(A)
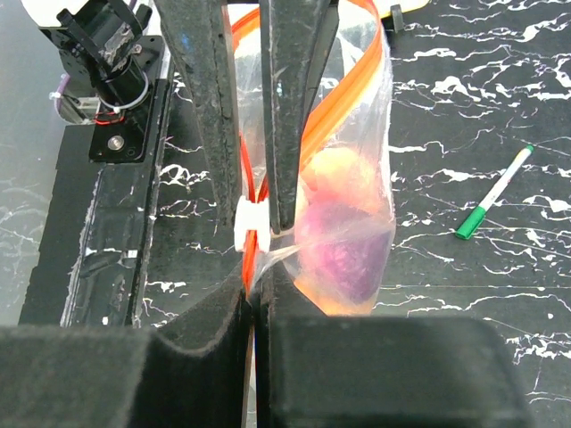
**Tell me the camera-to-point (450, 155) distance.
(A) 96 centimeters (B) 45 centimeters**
(B)

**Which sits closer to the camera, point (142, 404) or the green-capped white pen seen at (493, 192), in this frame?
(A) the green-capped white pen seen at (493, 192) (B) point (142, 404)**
(B)

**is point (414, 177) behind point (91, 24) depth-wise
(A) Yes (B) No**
(A)

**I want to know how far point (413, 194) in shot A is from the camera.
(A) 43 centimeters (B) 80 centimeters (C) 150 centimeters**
(A)

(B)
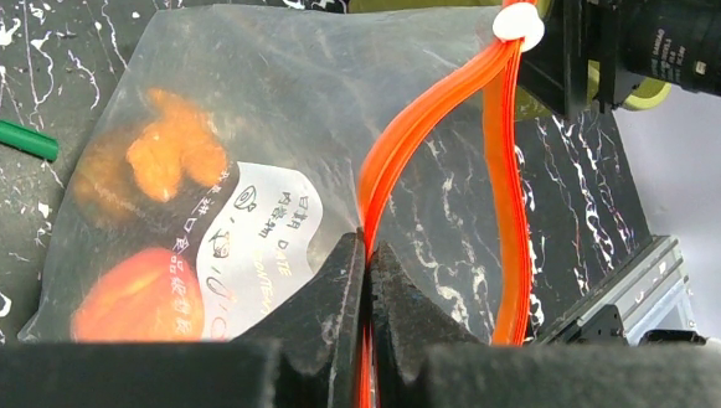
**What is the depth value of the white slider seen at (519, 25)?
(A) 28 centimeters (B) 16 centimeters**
(B)

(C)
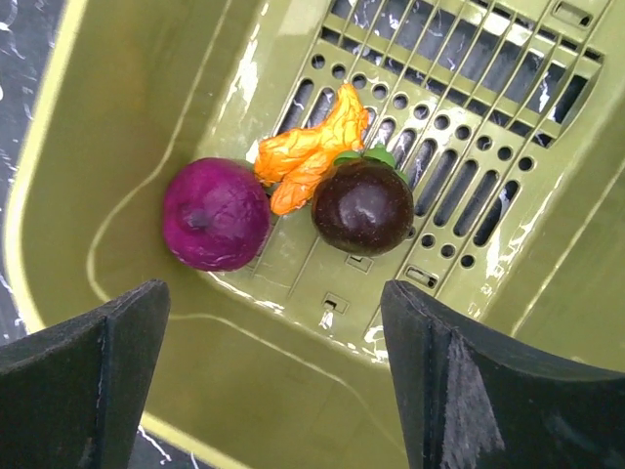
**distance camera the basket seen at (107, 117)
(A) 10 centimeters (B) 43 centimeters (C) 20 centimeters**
(C)

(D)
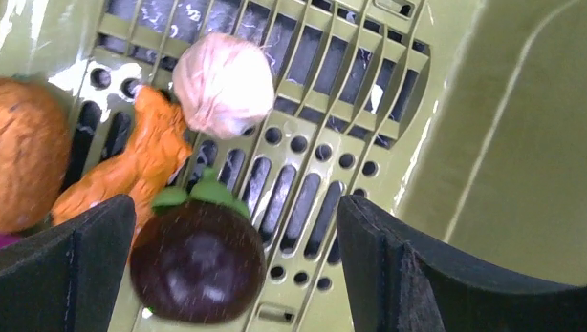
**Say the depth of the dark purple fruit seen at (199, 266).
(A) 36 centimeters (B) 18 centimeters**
(B)

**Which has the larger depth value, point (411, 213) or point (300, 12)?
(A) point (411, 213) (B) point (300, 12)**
(A)

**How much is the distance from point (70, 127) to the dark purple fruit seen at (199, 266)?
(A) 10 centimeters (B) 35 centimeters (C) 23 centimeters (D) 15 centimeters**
(A)

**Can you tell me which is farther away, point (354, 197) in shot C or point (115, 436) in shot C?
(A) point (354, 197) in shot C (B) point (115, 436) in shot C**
(A)

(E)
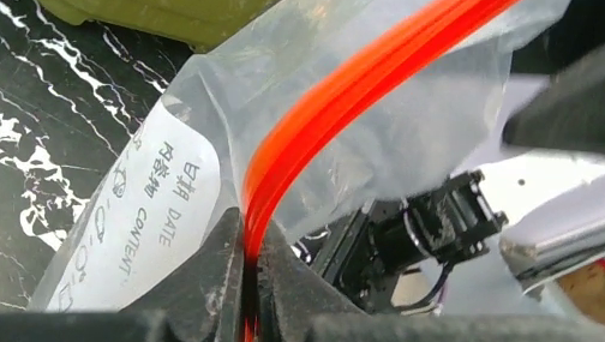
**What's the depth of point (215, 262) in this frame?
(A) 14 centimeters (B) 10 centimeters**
(B)

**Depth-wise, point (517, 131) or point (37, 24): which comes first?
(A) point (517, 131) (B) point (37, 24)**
(A)

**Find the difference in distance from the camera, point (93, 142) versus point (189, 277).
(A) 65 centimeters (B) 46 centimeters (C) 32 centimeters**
(C)

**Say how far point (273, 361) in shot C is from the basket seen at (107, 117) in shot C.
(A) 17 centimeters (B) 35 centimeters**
(A)

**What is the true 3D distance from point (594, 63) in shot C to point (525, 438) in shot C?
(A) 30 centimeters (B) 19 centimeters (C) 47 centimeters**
(A)

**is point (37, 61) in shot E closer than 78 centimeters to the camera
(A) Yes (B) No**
(A)

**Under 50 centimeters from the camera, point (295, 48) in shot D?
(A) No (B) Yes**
(B)

